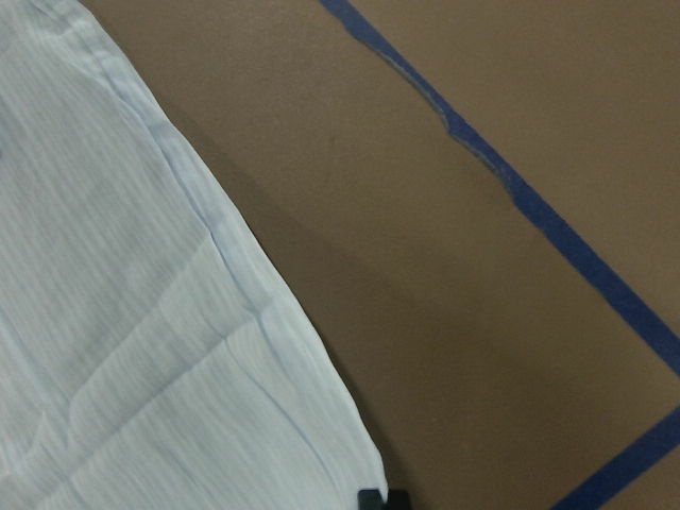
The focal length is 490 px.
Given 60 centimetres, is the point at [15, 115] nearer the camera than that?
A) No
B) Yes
B
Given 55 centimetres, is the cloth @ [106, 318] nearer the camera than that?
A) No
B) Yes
B
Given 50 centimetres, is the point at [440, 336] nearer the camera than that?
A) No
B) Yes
B
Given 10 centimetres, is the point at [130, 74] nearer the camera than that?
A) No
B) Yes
A
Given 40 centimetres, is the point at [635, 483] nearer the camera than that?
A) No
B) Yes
B
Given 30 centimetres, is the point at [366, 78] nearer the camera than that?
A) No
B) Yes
B
